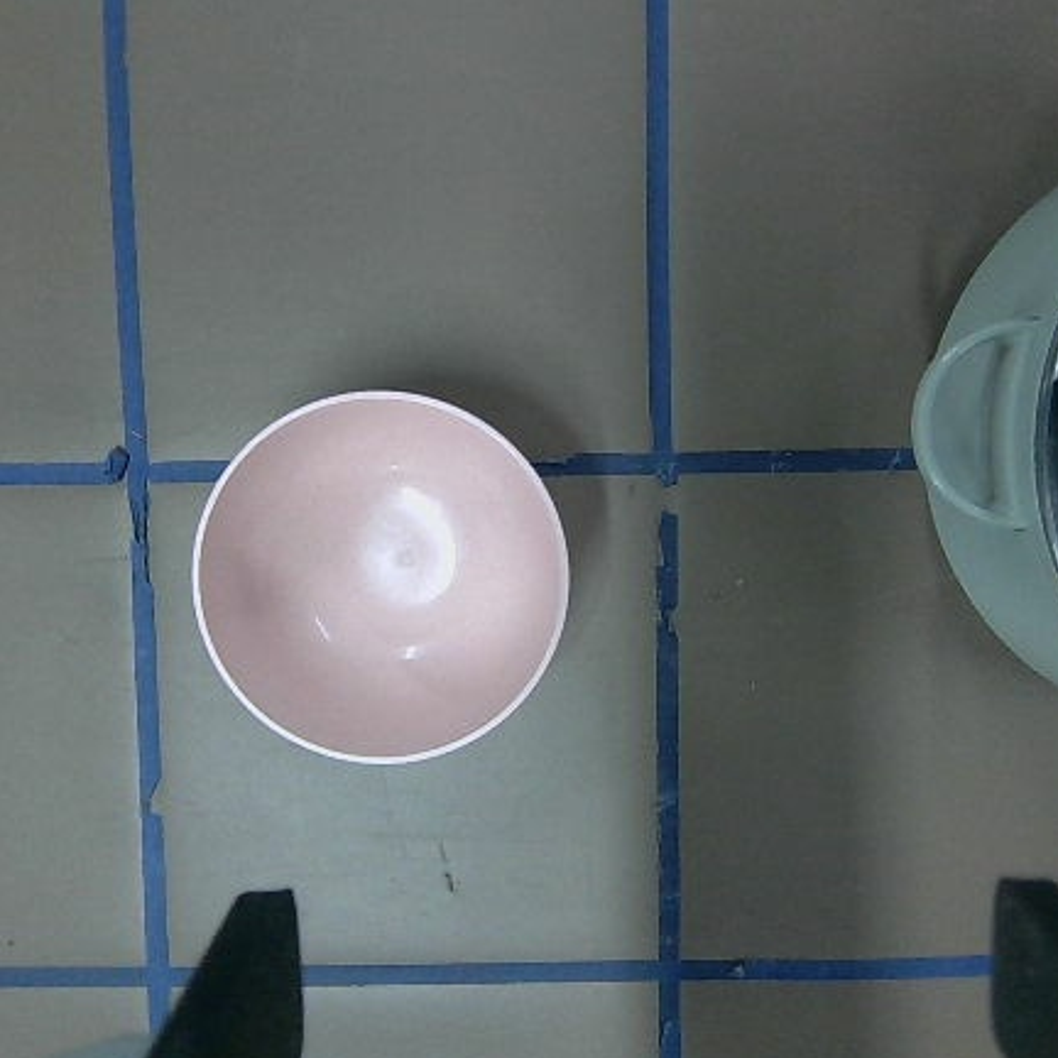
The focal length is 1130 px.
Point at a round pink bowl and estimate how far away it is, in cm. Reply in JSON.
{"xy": [383, 576], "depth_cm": 51.2}
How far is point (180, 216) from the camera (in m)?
0.509
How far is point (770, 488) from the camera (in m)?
0.515
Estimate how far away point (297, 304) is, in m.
0.512
